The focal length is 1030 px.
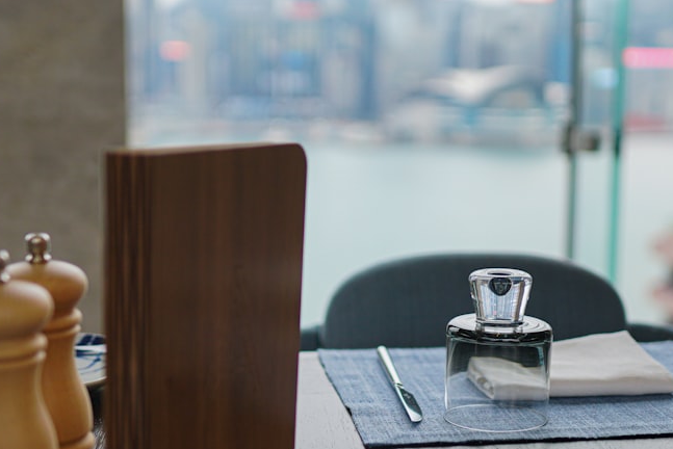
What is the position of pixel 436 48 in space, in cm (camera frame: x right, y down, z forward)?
(35, -62, 362)

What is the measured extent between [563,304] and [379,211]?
2029 mm

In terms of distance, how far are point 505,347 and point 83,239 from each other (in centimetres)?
200

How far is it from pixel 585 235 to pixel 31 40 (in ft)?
5.50

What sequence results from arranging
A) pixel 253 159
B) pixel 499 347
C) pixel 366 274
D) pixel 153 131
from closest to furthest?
pixel 253 159 → pixel 499 347 → pixel 366 274 → pixel 153 131

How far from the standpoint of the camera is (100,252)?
2.85 metres

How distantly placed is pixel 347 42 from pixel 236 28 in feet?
1.28

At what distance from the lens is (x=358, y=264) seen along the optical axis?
140 inches

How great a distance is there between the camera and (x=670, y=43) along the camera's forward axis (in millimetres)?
3626

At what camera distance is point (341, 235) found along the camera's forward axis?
11.9ft

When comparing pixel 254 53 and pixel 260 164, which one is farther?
pixel 254 53

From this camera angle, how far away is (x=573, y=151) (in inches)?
118

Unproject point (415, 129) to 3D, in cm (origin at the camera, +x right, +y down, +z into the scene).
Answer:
(28, -33, 363)

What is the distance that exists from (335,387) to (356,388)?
0.08 ft

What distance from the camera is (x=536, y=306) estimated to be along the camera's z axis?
5.51ft

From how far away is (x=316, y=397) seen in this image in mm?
1130

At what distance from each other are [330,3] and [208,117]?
1.91ft

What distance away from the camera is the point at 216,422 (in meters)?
0.80

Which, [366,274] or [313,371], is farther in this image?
[366,274]

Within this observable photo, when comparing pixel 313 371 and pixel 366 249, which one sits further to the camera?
pixel 366 249

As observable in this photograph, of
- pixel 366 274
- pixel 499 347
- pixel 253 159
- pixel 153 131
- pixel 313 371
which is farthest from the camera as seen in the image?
pixel 153 131

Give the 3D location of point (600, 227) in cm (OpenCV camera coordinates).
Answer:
(80, 1, 308)

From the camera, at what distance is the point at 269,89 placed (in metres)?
3.55
